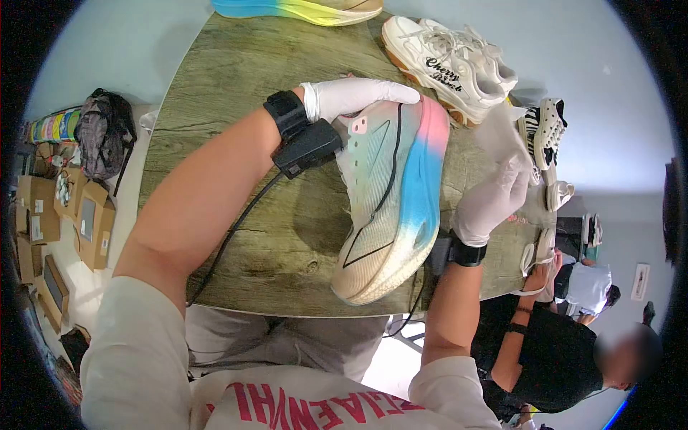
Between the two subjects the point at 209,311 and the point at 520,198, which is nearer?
the point at 520,198

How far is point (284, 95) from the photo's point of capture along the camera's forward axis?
0.688ft

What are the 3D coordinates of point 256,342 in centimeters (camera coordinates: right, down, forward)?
(-16.9, 25.3, 34.9)

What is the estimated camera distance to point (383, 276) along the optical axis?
19.2 centimetres

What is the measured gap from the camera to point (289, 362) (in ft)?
1.17

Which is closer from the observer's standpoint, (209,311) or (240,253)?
(240,253)

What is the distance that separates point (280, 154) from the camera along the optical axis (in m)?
0.22

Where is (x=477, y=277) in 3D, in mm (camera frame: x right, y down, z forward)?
(204, 101, 283)

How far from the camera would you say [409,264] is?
19.3 cm

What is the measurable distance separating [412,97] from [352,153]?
0.10m

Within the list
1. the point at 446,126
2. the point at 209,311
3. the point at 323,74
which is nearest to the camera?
the point at 446,126

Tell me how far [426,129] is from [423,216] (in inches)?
4.44

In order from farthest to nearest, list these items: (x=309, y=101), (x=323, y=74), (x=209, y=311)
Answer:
1. (x=209, y=311)
2. (x=323, y=74)
3. (x=309, y=101)

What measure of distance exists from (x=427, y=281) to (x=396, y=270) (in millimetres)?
174

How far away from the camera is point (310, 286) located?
0.28 meters

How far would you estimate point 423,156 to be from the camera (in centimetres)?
24.1

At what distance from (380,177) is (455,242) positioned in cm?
15.5

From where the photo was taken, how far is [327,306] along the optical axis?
290 millimetres

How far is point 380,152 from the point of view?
21.7 centimetres

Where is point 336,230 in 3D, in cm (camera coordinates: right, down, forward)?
(-1.0, 2.5, 29.4)

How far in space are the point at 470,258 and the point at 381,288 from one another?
0.532ft

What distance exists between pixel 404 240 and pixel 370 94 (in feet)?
0.51

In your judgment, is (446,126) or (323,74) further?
(323,74)
